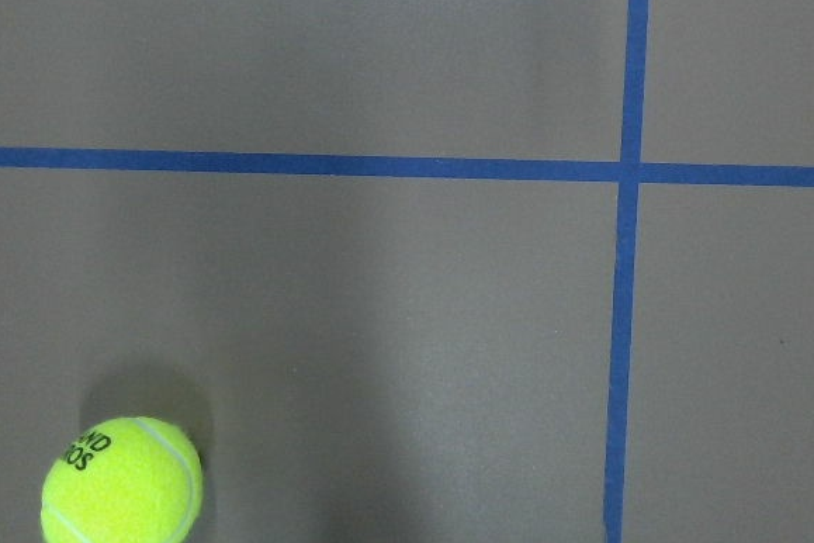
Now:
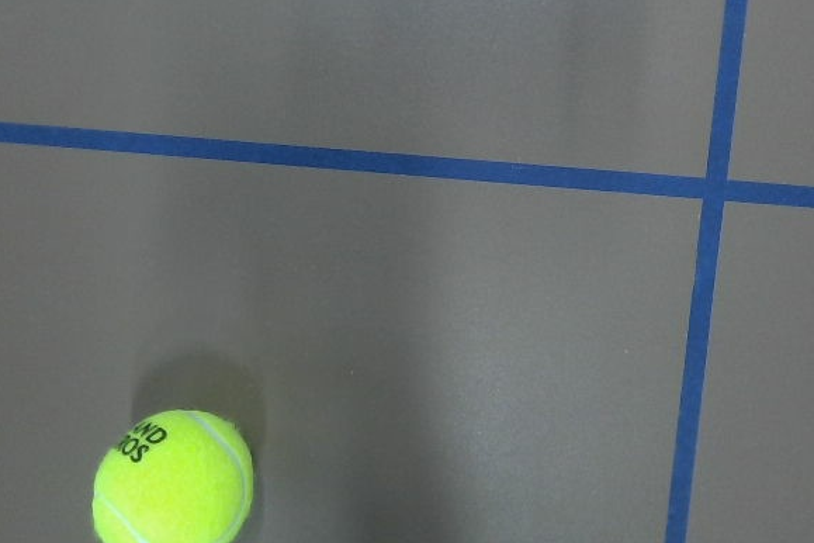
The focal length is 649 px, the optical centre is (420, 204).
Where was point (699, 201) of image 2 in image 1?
[615, 184]
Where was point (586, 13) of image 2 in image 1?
[499, 10]
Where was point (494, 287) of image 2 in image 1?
[427, 278]
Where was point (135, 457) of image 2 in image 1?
[80, 466]
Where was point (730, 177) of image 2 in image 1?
[642, 160]
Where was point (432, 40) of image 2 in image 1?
[353, 43]
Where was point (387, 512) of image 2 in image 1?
[337, 502]
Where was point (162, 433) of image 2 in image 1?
[106, 441]
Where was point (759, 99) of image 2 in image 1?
[666, 84]
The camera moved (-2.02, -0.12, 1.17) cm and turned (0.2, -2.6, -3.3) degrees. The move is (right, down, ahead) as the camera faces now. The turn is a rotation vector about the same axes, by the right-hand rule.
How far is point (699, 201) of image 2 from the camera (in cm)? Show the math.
Match in image 1: (615, 184)
Lens distortion: small
With the camera's turn undone = (615, 184) rotated by (-0.2, 2.6, 3.3) degrees = (648, 198)
Parallax in x = 648 - 699 = -51 px
Pixels from centre = 648 - 420 = 228 px
Depth = (focal length × move right - pixels from centre × move ahead) / parallax = (649 × (-2.02) - 228 × 1.17) / (-51) = (-1310.98 - 266.76) / (-51) = -1577.74 / (-51) = 30.9 cm
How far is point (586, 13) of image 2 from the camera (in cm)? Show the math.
Match in image 1: (499, 10)
Lens distortion: small
With the camera's turn undone = (499, 10) rotated by (-0.2, 2.6, 3.3) degrees = (540, 17)
Parallax in x = 540 - 586 = -46 px
Pixels from centre = 540 - 420 = 120 px
Depth = (focal length × move right - pixels from centre × move ahead) / parallax = (649 × (-2.02) - 120 × 1.17) / (-46) = (-1310.98 - 140.4) / (-46) = -1451.38 / (-46) = 31.6 cm
